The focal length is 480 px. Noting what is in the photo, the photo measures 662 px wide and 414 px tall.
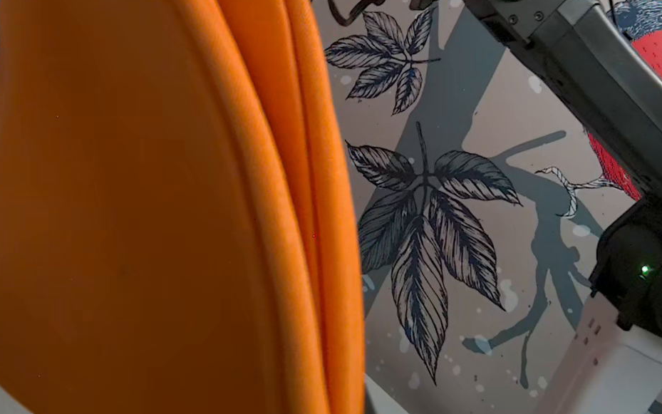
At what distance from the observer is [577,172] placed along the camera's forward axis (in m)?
0.674

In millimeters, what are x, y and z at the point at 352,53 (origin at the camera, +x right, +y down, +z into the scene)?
(35, -247, 795)

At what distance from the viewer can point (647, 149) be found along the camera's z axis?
0.339 metres

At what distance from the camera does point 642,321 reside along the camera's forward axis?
14.42 inches

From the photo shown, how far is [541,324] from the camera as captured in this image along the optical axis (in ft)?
2.382

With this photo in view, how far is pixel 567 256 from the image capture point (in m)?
0.697

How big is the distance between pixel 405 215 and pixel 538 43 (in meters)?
0.485

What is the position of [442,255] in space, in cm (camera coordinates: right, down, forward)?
(17.2, 6.5, 77.2)

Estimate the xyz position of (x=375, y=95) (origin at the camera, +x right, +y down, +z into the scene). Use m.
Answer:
(0.072, -0.177, 0.784)

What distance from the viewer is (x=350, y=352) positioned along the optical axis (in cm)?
6.6

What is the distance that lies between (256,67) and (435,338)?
0.778 meters

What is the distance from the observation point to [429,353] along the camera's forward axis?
2.644ft

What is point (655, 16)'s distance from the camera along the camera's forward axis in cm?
60.9

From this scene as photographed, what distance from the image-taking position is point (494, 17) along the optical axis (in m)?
0.320
